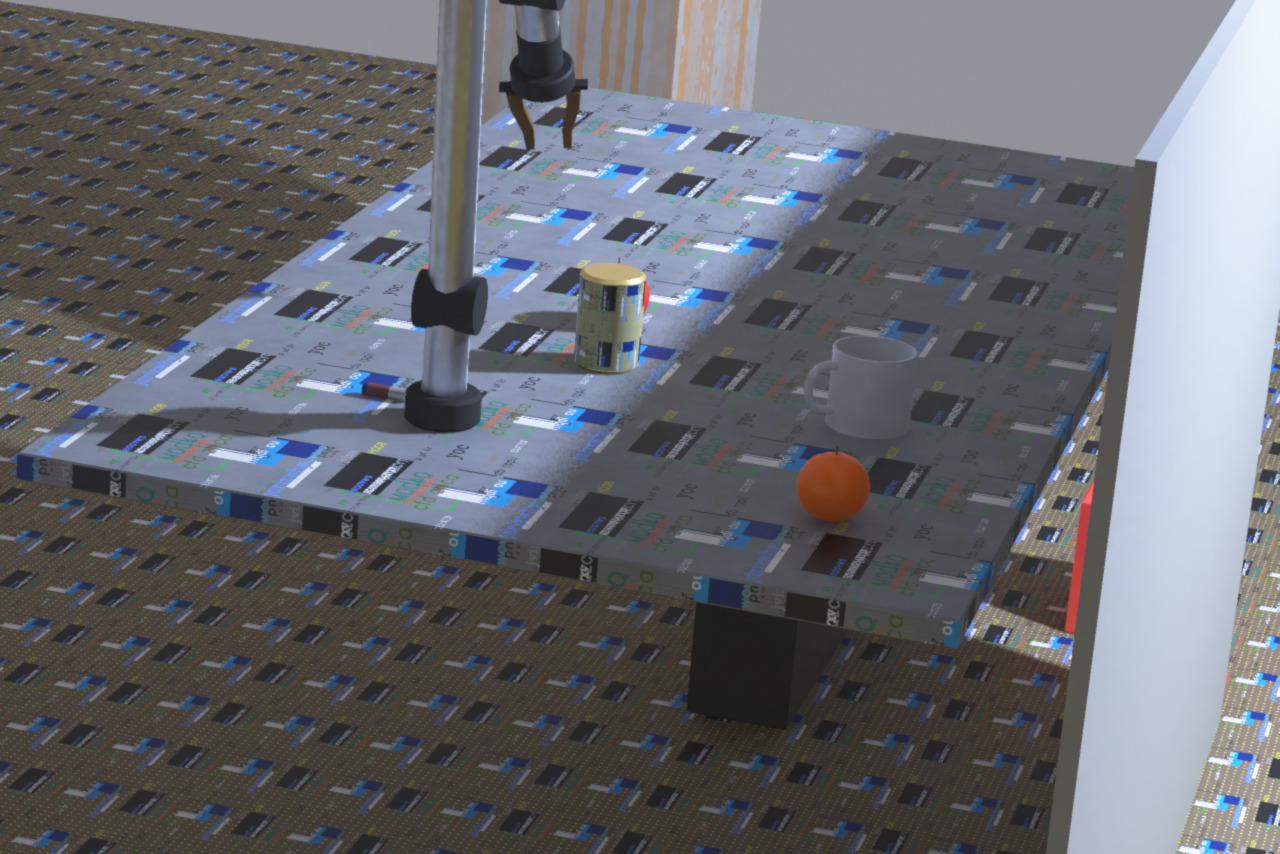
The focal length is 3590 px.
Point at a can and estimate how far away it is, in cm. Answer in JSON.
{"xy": [609, 318], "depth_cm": 399.0}
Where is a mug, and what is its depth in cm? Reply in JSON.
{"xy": [867, 387], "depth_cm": 386.0}
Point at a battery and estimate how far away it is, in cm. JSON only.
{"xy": [383, 391], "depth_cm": 386.9}
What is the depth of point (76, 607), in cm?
534.8
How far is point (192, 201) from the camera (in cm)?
742.3
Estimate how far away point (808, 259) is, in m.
4.505
